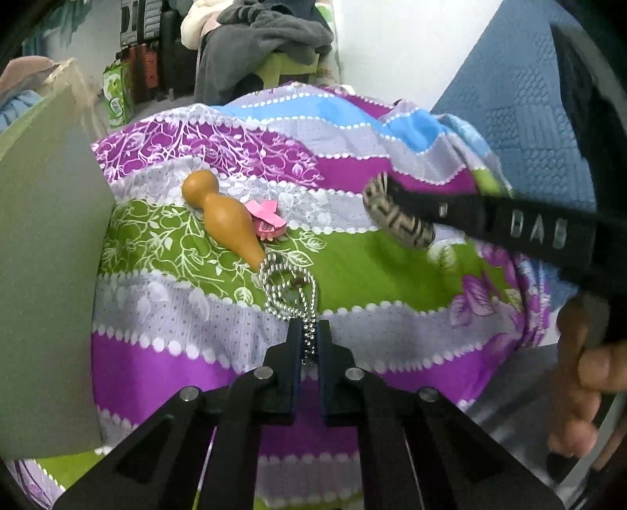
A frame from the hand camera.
Distance from camera: which is greater, the point at (486,341) or the point at (275,438)? Return JSON.
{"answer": "point at (486,341)"}
Where along the depth axis is the point at (119,148), counting from the camera? Answer in m. Return JSON.
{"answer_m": 0.153}
The point at (276,294) — depth? Answer in m. Return JSON.
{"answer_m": 0.142}
Estimate the camera's range to the point at (434,405). Answer in m. Return JSON.
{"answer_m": 0.057}
